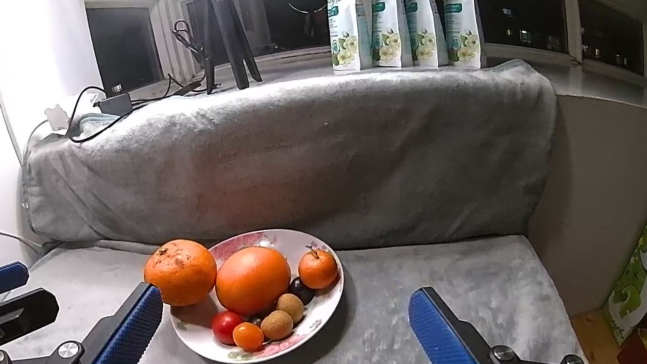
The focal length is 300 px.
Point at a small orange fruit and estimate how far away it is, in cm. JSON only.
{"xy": [183, 269], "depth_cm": 25.2}
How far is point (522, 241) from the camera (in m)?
0.276
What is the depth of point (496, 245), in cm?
28.7
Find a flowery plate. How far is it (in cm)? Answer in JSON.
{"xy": [191, 321], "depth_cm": 27.1}
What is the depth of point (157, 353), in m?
0.261
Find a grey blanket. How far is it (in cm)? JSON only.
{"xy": [380, 157], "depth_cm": 29.2}
